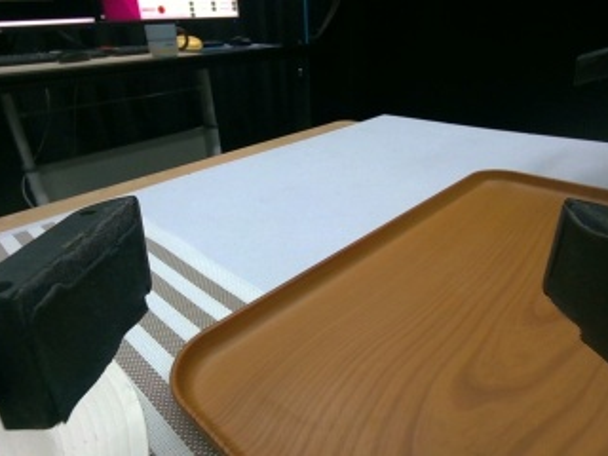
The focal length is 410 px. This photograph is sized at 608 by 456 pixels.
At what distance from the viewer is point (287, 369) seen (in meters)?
0.208

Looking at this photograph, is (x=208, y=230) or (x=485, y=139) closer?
(x=208, y=230)

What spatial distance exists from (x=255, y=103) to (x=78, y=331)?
203.1 cm

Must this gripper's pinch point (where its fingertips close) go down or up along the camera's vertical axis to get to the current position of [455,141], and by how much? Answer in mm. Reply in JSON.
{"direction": "up", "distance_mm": 125}

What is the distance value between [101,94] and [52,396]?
1775mm

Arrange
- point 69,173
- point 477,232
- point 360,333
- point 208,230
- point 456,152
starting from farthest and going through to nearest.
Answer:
point 69,173 → point 456,152 → point 208,230 → point 477,232 → point 360,333

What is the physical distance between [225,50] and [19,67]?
592mm

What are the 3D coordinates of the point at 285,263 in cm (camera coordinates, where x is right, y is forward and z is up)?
(-1.3, 30.7, -2.6)

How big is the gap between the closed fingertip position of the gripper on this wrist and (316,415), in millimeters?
109

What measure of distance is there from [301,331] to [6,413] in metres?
0.178

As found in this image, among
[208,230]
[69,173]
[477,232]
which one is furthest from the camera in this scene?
[69,173]

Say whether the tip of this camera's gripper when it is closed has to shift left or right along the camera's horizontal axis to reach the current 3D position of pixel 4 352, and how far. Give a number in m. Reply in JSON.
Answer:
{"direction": "left", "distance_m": 0.055}

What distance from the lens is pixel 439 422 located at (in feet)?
0.577

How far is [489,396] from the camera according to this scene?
18.7 cm

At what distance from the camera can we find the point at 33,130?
145.3 cm

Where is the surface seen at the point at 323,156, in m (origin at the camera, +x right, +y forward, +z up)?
(0.027, 0.542, 0.093)

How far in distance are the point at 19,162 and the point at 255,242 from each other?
1.225 metres

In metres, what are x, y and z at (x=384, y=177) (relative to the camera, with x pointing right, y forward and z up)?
(0.091, 0.462, 0.057)

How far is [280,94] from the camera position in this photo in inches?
80.82

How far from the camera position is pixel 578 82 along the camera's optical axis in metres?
0.366

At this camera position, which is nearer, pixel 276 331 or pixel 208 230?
pixel 276 331

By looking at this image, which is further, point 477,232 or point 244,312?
point 477,232

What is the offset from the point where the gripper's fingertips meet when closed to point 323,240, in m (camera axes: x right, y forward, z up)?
(0.003, 0.225, -0.008)

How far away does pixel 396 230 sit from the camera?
1.075 feet

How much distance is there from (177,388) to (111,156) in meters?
1.696

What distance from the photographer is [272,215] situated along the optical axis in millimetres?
383

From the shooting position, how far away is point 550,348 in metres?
0.211
